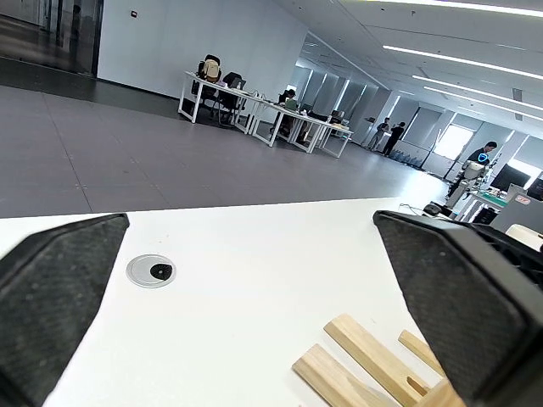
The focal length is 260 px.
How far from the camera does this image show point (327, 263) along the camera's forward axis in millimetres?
527

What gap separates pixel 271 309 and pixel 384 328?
0.639ft

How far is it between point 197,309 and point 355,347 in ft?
0.681

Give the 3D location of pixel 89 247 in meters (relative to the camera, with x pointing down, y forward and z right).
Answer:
(0.010, 0.073, -0.050)

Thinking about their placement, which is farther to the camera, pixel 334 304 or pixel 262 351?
pixel 334 304

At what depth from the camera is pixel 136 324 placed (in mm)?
272

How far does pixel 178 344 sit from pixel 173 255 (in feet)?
0.474

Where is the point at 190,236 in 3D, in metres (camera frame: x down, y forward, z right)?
(0.042, 0.439, -0.130)

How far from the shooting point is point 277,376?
0.911 feet

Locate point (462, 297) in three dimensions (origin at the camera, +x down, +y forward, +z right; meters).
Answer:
(0.019, 0.057, 0.043)

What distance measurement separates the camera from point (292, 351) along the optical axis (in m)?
0.311

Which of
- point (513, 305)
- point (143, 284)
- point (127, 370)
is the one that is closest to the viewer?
point (513, 305)

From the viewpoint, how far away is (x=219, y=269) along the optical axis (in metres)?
0.393

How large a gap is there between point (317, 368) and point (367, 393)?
0.062m

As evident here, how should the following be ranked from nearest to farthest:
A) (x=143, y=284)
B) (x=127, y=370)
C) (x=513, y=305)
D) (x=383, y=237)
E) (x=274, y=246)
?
1. (x=513, y=305)
2. (x=383, y=237)
3. (x=127, y=370)
4. (x=143, y=284)
5. (x=274, y=246)

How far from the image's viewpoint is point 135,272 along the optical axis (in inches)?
13.04

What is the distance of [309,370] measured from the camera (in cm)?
28.6

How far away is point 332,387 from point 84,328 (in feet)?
0.931

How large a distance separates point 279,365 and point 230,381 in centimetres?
6.1

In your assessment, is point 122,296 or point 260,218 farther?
point 260,218

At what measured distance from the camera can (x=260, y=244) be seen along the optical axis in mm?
497

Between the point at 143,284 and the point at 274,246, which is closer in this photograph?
the point at 143,284

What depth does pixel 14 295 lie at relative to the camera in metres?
0.049
